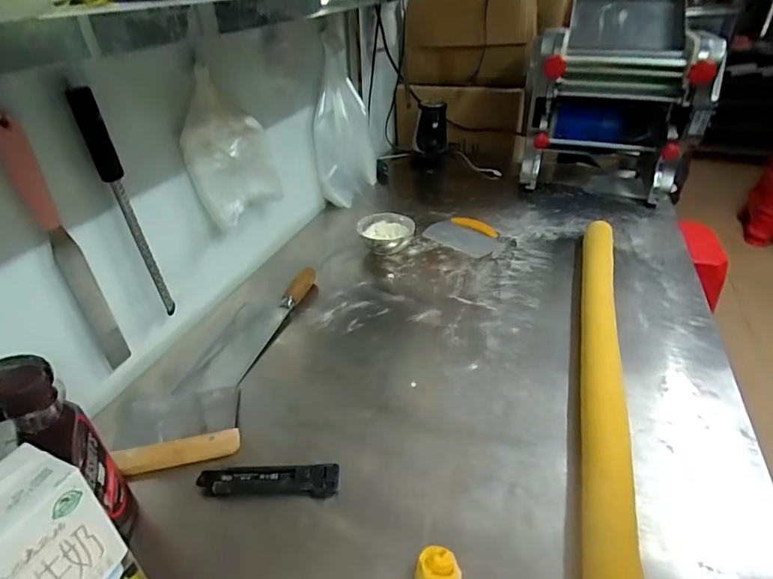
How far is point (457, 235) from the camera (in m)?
0.991
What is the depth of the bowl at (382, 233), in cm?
93.3
